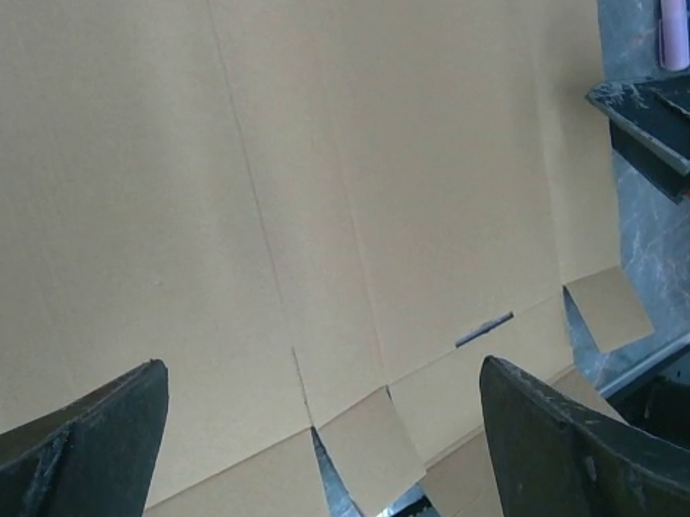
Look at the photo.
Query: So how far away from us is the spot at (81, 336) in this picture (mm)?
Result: I'd say 235 mm.
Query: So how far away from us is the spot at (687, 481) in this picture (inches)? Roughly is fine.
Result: Roughly 3 in.
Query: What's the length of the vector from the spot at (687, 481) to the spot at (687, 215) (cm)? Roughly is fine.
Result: I get 57 cm.
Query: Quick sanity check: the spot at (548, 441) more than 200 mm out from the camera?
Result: nope
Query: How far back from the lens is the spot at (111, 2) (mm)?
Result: The spot at (111, 2) sits about 239 mm away.
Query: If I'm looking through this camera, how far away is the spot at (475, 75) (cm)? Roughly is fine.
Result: I'd estimate 37 cm.
